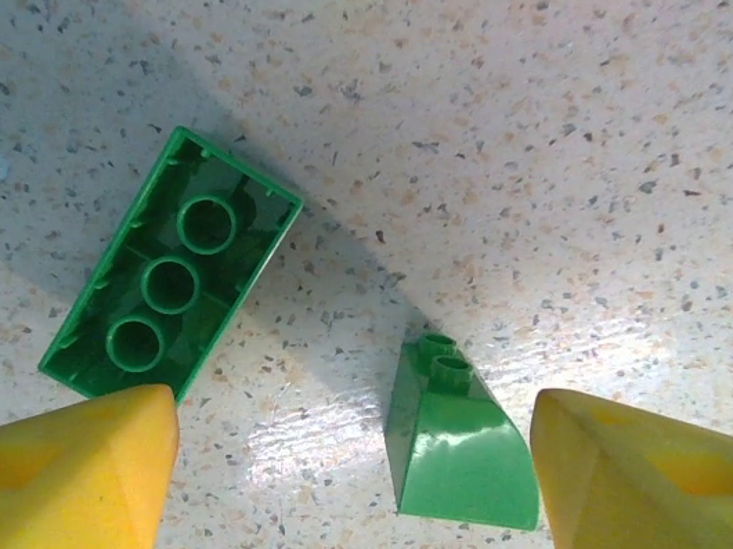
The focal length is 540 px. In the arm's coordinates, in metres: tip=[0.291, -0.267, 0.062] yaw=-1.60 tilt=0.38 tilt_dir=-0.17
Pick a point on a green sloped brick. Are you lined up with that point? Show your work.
Green sloped brick: pixel (464, 441)
Spot straight below the gripper: (343, 329)
Gap right in the picture ~ 0.024 m
Gap up in the picture ~ -0.015 m
Picture right, in the arm's axes = (cos(yaw), sin(yaw)) = (cos(-1.60), sin(-1.60)) = (-0.029, -1.000)
Picture up, in the arm's axes = (-sin(yaw), cos(yaw)) = (1.000, -0.029)
Move = gap right * picture right + gap up * picture up = 0.024 * (-0.029, -1.000) + (-0.015) * (1.000, -0.029) = (-0.016, -0.024) m
Goal = tip + move = (0.291, -0.267) + (-0.016, -0.024) = (0.275, -0.291) m
Length of the move = sqrt((-0.016)**2 + (-0.024)**2) = 0.029 m
Lined up (within 0.02 m)? 0.029 >= 0.02, so no
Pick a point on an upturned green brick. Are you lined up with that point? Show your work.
Upturned green brick: pixel (173, 282)
Spot straight below the gripper: (343, 329)
Gap right in the picture ~ -0.040 m
Gap up in the picture ~ 0.016 m
Picture right, in the arm's axes = (cos(yaw), sin(yaw)) = (cos(-1.60), sin(-1.60)) = (-0.029, -1.000)
Picture up, in the arm's axes = (-sin(yaw), cos(yaw)) = (1.000, -0.029)
Move = gap right * picture right + gap up * picture up = -0.040 * (-0.029, -1.000) + 0.016 * (1.000, -0.029) = (0.017, 0.040) m
Goal = tip + move = (0.291, -0.267) + (0.017, 0.040) = (0.308, -0.227) m
Length of the move = sqrt(0.017**2 + 0.040**2) = 0.043 m
Lined up (within 0.02 m)? 0.043 >= 0.02, so no
